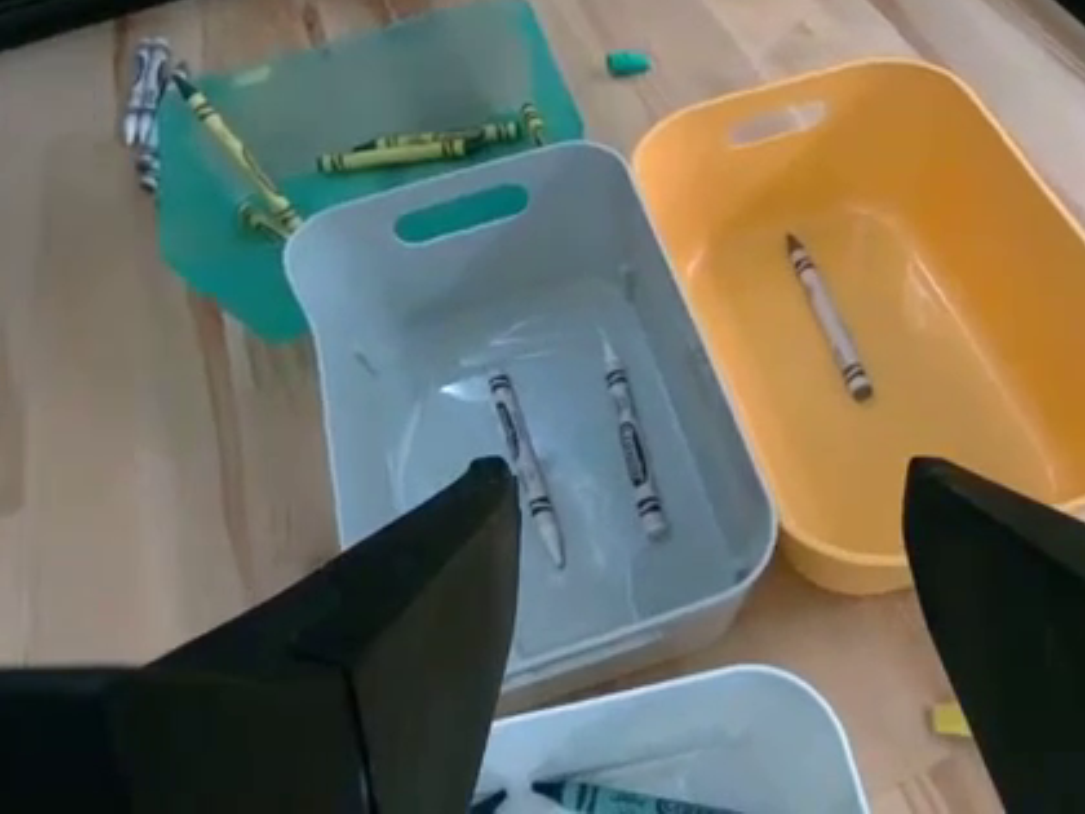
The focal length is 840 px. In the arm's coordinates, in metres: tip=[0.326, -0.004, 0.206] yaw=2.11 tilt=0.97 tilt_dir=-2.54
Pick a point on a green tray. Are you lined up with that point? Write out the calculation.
Green tray: pixel (362, 104)
Where the gripper would land if lowered straight down: (740, 745)
Gap right in the image ≈ -0.178 m
Gap up in the image ≈ 0.312 m
Image right, in the arm's axes = (cos(yaw), sin(yaw)) = (cos(2.11), sin(2.11)) = (-0.513, 0.858)
Image up, in the arm's axes = (-sin(yaw), cos(yaw)) = (-0.858, -0.513)
Move = gap right × image right + gap up × image up = -0.178 × (-0.513, 0.858) + 0.312 × (-0.858, -0.513) = (-0.176, -0.313) m
New position = tip + move = (0.326, -0.004) + (-0.176, -0.313) = (0.150, -0.317) m
Distance to move = √((-0.176)² + (-0.313)²) = 0.359 m
Lined up (within 0.02 m)? 0.359 ≥ 0.02, so no
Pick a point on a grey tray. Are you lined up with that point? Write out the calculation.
Grey tray: pixel (502, 337)
Where the gripper would land if lowered straight down: (740, 745)
Gap right in the image ≈ -0.097 m
Gap up in the image ≈ 0.177 m
Image right, in the arm's axes = (cos(yaw), sin(yaw)) = (cos(2.11), sin(2.11)) = (-0.513, 0.858)
Image up, in the arm's axes = (-sin(yaw), cos(yaw)) = (-0.858, -0.513)
Move = gap right × image right + gap up × image up = -0.097 × (-0.513, 0.858) + 0.177 × (-0.858, -0.513) = (-0.102, -0.174) m
New position = tip + move = (0.326, -0.004) + (-0.102, -0.174) = (0.224, -0.178) m
Distance to move = √((-0.102)² + (-0.174)²) = 0.202 m
Lined up (within 0.02 m)? 0.202 ≥ 0.02, so no
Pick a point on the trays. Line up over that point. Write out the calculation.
Trays: pixel (577, 326)
Where the gripper would land if lowered straight down: (740, 745)
Gap right in the image ≈ -0.062 m
Gap up in the image ≈ 0.181 m
Image right, in the arm's axes = (cos(yaw), sin(yaw)) = (cos(2.11), sin(2.11)) = (-0.513, 0.858)
Image up, in the arm's axes = (-sin(yaw), cos(yaw)) = (-0.858, -0.513)
Move = gap right × image right + gap up × image up = -0.062 × (-0.513, 0.858) + 0.181 × (-0.858, -0.513) = (-0.123, -0.146) m
New position = tip + move = (0.326, -0.004) + (-0.123, -0.146) = (0.203, -0.150) m
Distance to move = √((-0.123)² + (-0.146)²) = 0.191 m
Lined up to begin with (within 0.02 m)? 0.191 ≥ 0.02, so no
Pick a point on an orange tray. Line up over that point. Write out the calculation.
Orange tray: pixel (939, 295)
Where the gripper would land if lowered straight down: (740, 745)
Gap right in the image ≈ 0.102 m
Gap up in the image ≈ 0.188 m
Image right, in the arm's axes = (cos(yaw), sin(yaw)) = (cos(2.11), sin(2.11)) = (-0.513, 0.858)
Image up, in the arm's axes = (-sin(yaw), cos(yaw)) = (-0.858, -0.513)
Move = gap right × image right + gap up × image up = 0.102 × (-0.513, 0.858) + 0.188 × (-0.858, -0.513) = (-0.214, -0.009) m
New position = tip + move = (0.326, -0.004) + (-0.214, -0.009) = (0.112, -0.013) m
Distance to move = √((-0.214)² + (-0.009)²) = 0.214 m
Lined up to begin with (within 0.02 m)? 0.214 ≥ 0.02, so no
